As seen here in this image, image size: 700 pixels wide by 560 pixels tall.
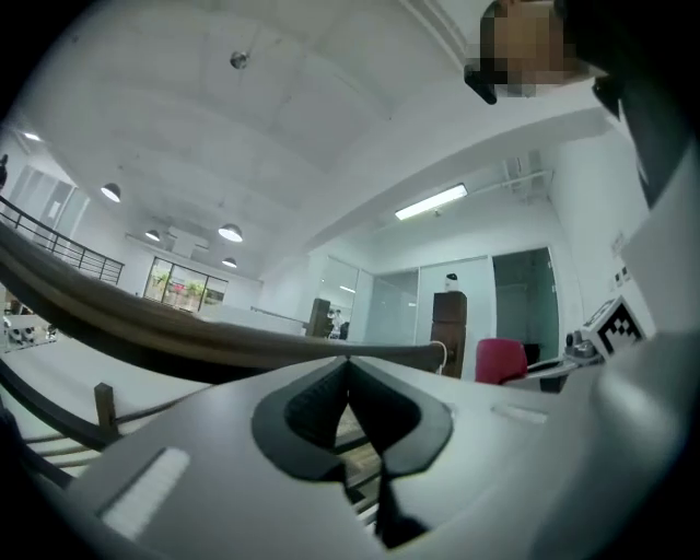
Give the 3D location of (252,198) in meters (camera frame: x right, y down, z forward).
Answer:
(-2.093, -1.833, 3.195)

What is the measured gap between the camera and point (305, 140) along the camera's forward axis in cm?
202.3

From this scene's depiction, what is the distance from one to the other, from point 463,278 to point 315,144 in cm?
303.7

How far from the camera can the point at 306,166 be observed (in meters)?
2.48

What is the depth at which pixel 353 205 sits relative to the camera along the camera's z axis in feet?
4.84

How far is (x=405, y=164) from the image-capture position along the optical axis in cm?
105.1

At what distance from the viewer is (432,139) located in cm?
89.0

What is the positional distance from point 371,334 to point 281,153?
3.68 m

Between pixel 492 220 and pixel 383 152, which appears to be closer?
pixel 383 152

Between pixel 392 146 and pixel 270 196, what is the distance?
9.304 feet

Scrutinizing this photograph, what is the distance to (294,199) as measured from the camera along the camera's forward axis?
3.25m

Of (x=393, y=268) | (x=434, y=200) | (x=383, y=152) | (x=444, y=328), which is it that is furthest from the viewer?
(x=393, y=268)

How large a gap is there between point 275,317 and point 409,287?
235.0cm

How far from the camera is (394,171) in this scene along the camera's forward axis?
113.6 centimetres

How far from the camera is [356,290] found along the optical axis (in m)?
3.34

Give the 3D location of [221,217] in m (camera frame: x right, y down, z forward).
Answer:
(-3.433, -1.751, 3.784)

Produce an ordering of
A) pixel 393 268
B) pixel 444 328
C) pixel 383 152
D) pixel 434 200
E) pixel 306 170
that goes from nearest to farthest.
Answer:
pixel 444 328
pixel 383 152
pixel 434 200
pixel 306 170
pixel 393 268

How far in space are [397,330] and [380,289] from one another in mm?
969

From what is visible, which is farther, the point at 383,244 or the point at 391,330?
the point at 383,244

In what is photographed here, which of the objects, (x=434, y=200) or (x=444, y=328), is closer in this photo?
(x=444, y=328)

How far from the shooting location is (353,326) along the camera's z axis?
124.66 inches

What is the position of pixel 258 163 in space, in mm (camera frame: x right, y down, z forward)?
(-1548, -2082, 2384)

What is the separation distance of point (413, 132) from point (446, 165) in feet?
1.90
